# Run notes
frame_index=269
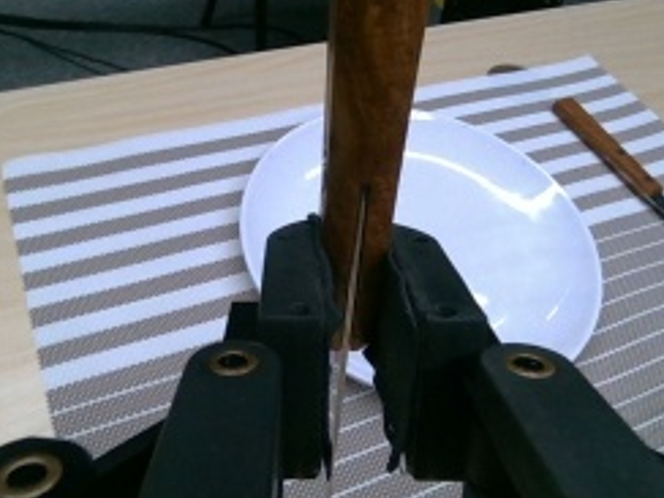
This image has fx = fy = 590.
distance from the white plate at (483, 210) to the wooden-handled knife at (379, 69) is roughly 301mm
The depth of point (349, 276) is 95mm.
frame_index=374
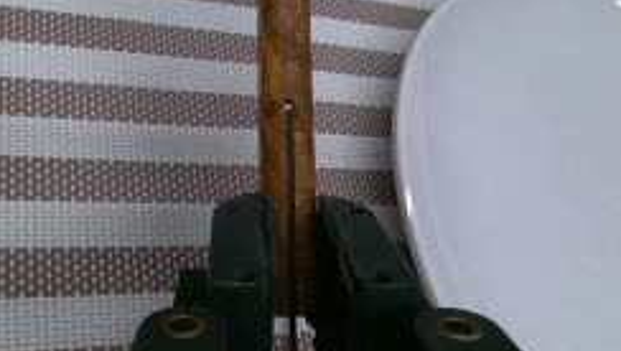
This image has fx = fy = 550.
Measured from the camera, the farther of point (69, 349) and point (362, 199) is point (362, 199).
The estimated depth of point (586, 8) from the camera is 223mm.
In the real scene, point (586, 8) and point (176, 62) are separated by 158mm, point to point.
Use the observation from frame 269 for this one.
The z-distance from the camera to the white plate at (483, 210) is 362mm.
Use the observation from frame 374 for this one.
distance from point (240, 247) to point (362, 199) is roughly 79mm
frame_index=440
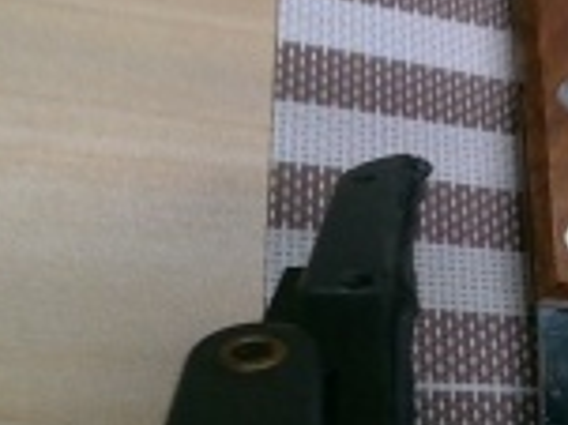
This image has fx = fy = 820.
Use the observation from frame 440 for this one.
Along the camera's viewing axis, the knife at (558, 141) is 125mm out.
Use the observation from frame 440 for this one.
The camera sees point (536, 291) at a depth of 120mm.
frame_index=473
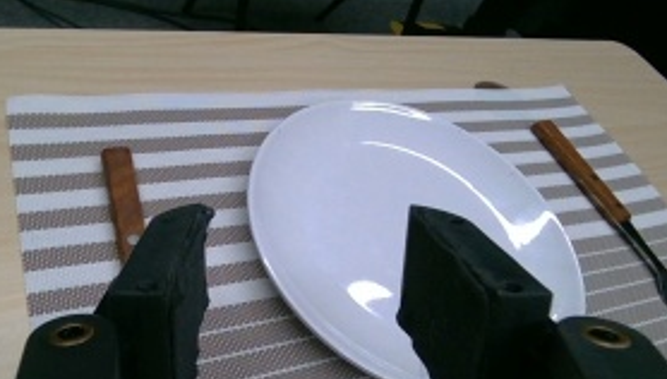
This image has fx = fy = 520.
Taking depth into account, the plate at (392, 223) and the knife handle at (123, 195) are 153mm apart.
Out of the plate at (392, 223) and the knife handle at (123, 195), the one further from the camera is the plate.
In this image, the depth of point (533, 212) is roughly 346mm.
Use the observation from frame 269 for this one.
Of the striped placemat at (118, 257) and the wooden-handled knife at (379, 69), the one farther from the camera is the striped placemat.
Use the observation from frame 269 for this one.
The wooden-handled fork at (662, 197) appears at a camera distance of 395mm.
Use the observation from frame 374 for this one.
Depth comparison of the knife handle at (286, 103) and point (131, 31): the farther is point (131, 31).
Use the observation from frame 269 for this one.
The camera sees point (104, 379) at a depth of 267mm.
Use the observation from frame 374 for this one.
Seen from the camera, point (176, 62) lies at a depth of 154mm.
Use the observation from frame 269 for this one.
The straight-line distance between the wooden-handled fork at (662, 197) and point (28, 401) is 391mm.
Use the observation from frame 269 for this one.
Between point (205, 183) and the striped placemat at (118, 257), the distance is 70mm.
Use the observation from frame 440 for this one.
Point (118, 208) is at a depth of 127mm.
